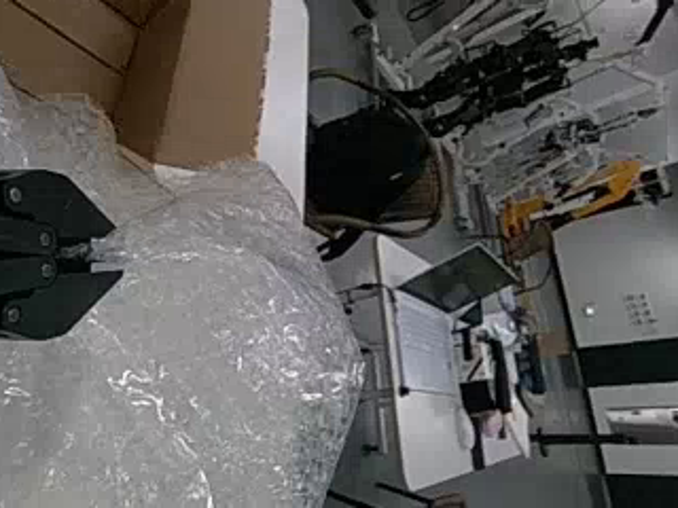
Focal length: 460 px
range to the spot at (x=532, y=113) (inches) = 184.6
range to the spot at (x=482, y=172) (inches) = 206.0
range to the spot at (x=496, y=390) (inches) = 52.7
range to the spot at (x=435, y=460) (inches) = 44.3
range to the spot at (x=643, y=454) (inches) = 313.6
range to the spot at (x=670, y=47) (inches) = 217.9
